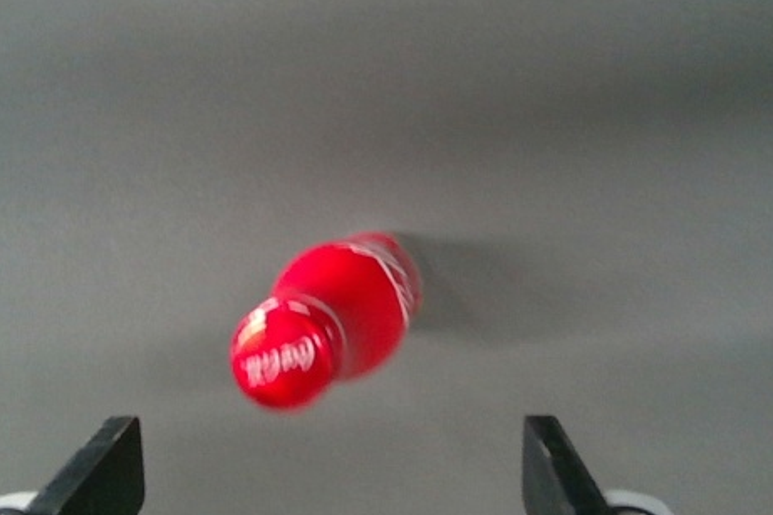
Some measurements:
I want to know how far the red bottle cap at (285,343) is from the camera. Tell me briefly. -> The red bottle cap at (285,343) is at a depth of 16.6 centimeters.
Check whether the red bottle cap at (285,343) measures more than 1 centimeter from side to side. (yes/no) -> Yes.
